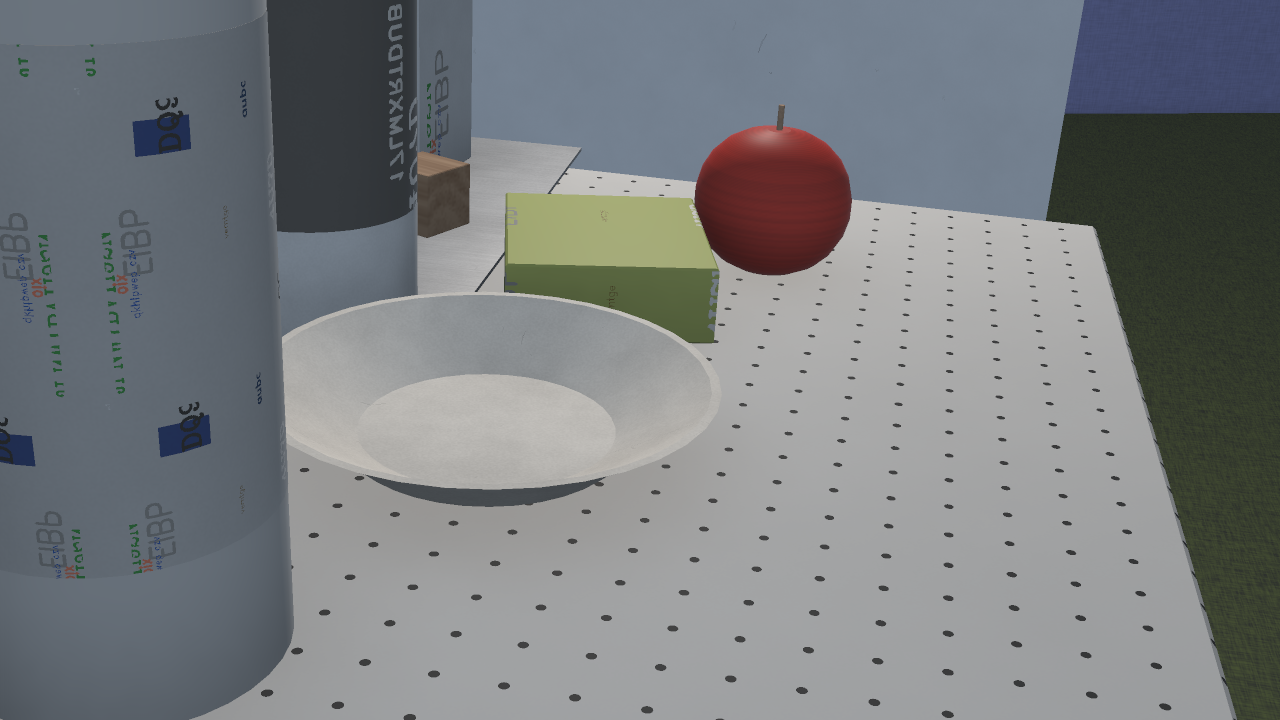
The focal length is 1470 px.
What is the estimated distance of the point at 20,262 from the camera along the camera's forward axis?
0.275m

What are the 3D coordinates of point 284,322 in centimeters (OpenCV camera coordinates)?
(-12.4, -1.3, 51.4)

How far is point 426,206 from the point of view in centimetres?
61.7

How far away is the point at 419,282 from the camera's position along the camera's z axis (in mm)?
575

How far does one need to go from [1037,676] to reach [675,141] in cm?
73.8

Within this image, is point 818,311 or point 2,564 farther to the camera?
point 818,311

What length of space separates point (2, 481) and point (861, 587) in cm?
21.4

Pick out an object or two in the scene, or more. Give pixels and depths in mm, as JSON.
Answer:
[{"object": "box", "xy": [615, 257], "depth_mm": 533}]

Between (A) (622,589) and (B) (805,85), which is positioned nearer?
(A) (622,589)

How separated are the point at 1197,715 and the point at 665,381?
188mm

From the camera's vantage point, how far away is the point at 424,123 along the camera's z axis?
2.215 ft

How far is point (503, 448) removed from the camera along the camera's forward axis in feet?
1.448

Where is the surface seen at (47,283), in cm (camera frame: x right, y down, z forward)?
(-11.2, -1.4, 27.7)

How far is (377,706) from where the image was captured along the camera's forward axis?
33.4cm

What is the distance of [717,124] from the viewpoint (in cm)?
104.5

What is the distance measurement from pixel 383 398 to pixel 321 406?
26mm

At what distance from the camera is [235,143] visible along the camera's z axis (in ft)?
0.952

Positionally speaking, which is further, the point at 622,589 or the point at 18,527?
the point at 622,589
